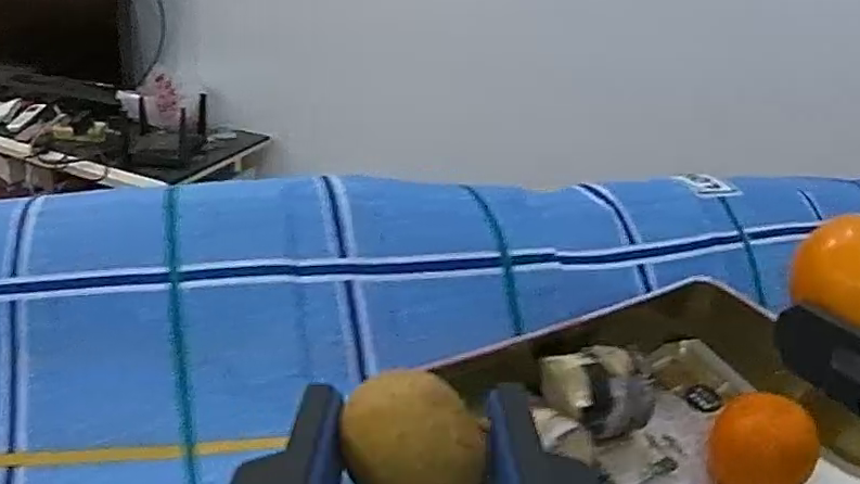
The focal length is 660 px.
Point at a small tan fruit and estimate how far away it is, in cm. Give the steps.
Position in the image: (411, 438)
Opposite edges: (353, 480), (469, 411)
Apparent span = √((469 - 353)² + (480 - 411)²) = 135 px
Actual span ≈ 2.3 cm
Distance from the camera = focal length × actual span / apparent span = 660 × 2.3 / 135 = 11.2 cm
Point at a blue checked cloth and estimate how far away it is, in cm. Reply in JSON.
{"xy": [1, 336], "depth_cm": 25.4}
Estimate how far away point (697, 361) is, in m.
0.315
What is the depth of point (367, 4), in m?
1.366
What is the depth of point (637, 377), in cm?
25.6
